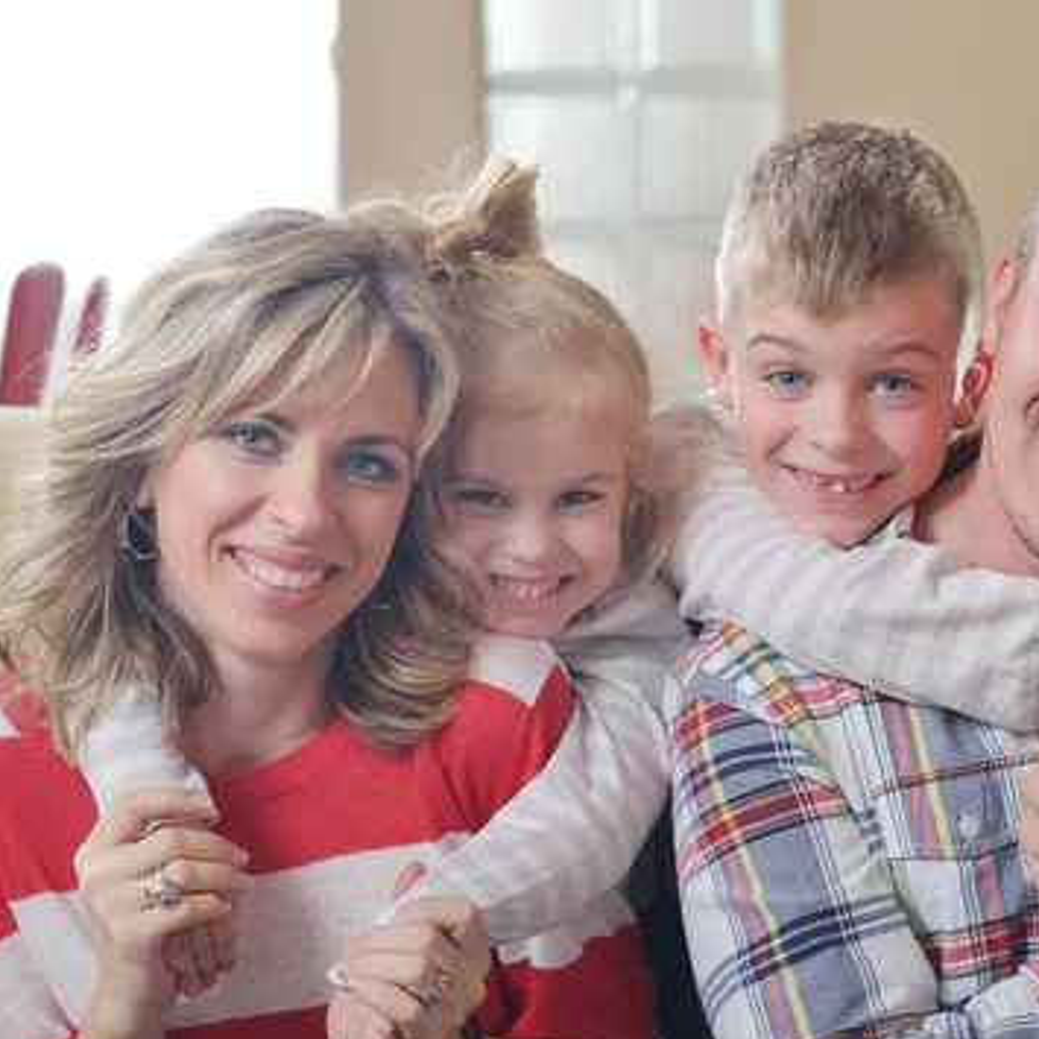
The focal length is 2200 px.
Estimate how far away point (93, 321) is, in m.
1.616
